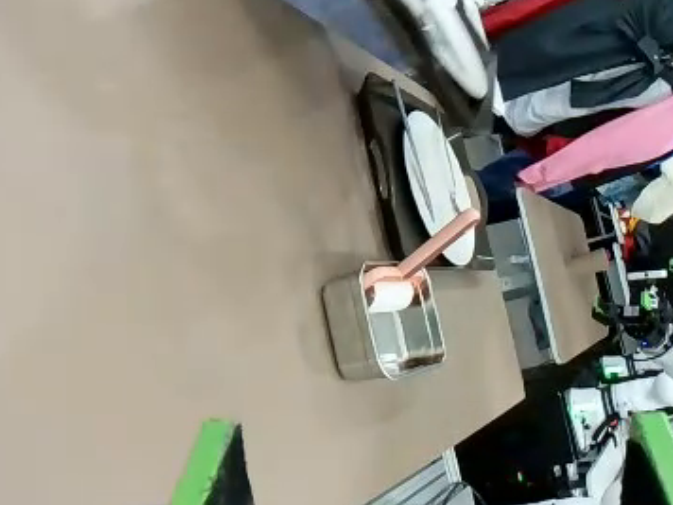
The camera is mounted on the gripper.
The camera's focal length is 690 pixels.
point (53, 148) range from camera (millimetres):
457
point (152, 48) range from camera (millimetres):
577
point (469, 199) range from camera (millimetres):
1199
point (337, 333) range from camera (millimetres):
699
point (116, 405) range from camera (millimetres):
451
